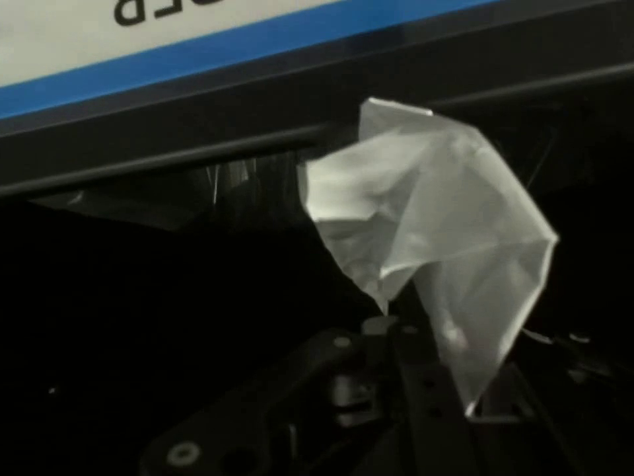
What's the depth to the surface at (10, 22), in cm? 17.8 cm
What depth does the camera see the surface at (157, 41) at, in cm? 16.2 cm
From where this photo was taken, how far away is the surface at (529, 136), in cm? 48.8 cm
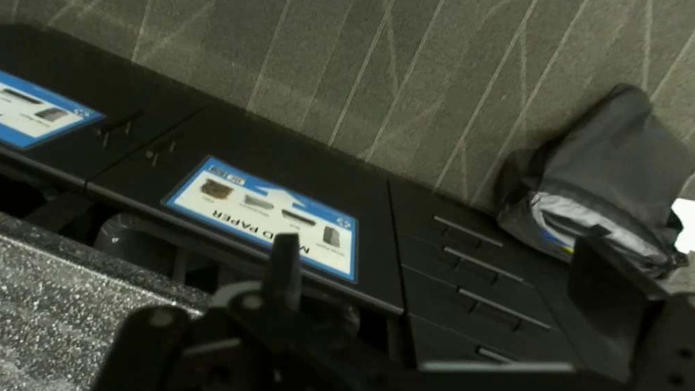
What's the depth to the surface at (143, 226), in cm? 67.7 cm
What depth does the camera see the surface at (679, 250) at, in cm? 134.8 cm
From where this photo was taken, how far away is the surface at (224, 35), in cm? 124.9 cm
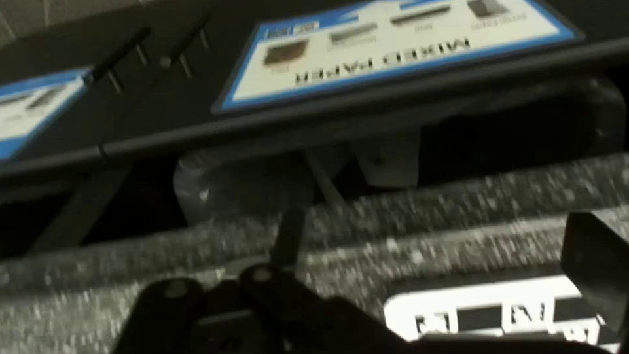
What's the depth to the surface at (434, 104), in cm? 35.7 cm
What depth does the camera see the surface at (603, 21) at, in cm? 35.3 cm
From where this photo was taken, how far away is the surface at (100, 123), in cm? 44.5 cm
